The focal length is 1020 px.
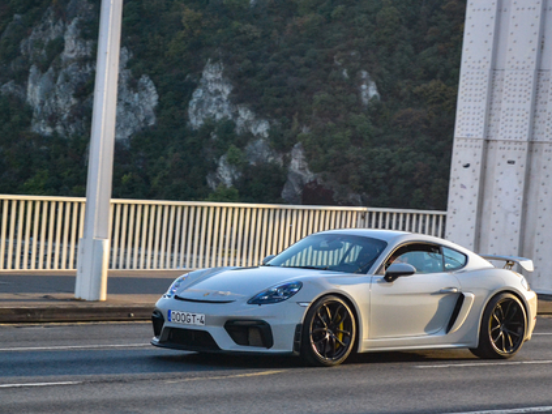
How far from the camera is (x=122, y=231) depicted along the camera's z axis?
19.4 m

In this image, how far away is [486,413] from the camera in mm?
8092

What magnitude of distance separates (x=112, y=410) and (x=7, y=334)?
196 inches

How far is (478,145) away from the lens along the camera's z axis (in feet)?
69.3

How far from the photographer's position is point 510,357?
38.7 ft

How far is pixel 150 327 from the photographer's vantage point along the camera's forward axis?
13.6 meters

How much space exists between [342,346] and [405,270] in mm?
1005

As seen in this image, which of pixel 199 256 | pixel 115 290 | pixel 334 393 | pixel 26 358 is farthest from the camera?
pixel 199 256

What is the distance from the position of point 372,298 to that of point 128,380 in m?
2.75

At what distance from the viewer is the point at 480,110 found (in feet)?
68.7

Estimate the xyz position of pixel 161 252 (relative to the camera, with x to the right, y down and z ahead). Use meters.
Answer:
(-2.27, 0.90, 20.23)

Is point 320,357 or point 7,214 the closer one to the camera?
point 320,357

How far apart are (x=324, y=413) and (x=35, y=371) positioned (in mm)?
2992

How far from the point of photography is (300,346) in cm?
987

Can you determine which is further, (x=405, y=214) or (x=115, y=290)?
(x=405, y=214)

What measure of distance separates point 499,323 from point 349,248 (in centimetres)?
205

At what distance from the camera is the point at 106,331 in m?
12.9

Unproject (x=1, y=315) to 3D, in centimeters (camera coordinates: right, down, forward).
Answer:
(-358, 142, 1338)

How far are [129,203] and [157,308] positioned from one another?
927 centimetres

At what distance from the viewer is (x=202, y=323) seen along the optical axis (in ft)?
31.9

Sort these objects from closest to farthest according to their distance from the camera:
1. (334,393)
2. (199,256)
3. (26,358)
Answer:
(334,393), (26,358), (199,256)

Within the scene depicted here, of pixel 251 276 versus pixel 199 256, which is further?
pixel 199 256

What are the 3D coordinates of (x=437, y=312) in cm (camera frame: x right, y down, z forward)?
(174, 113, 1094)
